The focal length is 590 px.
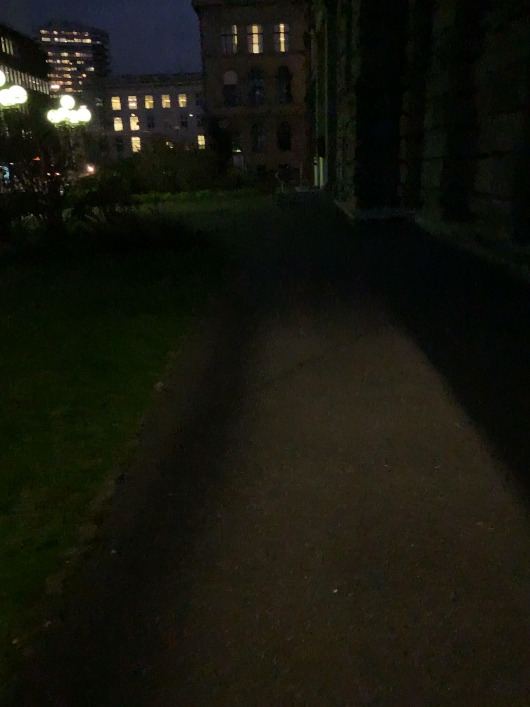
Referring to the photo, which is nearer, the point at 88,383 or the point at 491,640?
the point at 491,640

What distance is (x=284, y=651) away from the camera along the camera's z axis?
1.75 meters

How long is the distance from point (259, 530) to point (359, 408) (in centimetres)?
124

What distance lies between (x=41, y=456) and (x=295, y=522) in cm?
141

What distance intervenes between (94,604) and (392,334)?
3.33 meters

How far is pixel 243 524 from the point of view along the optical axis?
2369mm

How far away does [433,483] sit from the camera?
8.49ft

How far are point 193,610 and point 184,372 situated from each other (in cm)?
228

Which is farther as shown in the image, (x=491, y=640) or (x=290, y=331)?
(x=290, y=331)

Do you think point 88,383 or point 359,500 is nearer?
point 359,500

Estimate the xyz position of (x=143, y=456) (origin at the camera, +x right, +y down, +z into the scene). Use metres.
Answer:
(-0.61, 0.56, 2.97)

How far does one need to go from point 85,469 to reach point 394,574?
5.12 ft

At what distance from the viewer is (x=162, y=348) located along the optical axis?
4633mm

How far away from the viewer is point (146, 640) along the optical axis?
1.82 m

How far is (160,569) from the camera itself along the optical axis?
2.14 m

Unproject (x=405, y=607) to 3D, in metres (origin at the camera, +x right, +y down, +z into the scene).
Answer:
(0.46, 0.85, 1.90)

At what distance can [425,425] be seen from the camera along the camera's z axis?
10.3 ft

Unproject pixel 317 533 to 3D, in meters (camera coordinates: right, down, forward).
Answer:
(0.21, 0.73, 2.29)

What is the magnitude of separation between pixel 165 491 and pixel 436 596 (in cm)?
125

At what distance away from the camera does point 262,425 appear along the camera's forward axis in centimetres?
324

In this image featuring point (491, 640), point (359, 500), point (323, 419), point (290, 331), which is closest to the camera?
point (491, 640)

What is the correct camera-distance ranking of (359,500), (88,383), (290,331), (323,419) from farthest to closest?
1. (290,331)
2. (88,383)
3. (323,419)
4. (359,500)

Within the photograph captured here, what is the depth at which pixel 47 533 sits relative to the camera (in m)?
2.36
